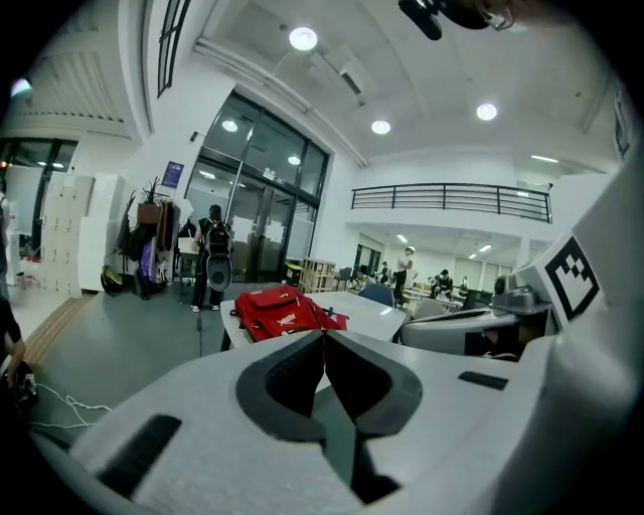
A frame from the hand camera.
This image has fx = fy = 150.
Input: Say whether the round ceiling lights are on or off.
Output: The round ceiling lights are on.
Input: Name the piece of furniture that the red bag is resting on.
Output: A white table
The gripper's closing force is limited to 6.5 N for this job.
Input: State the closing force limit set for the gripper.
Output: 6.5 N
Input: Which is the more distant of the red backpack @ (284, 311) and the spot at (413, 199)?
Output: spot at (413, 199)
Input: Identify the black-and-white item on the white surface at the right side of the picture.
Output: It is a square marker with a pixelated black-and-white pattern.
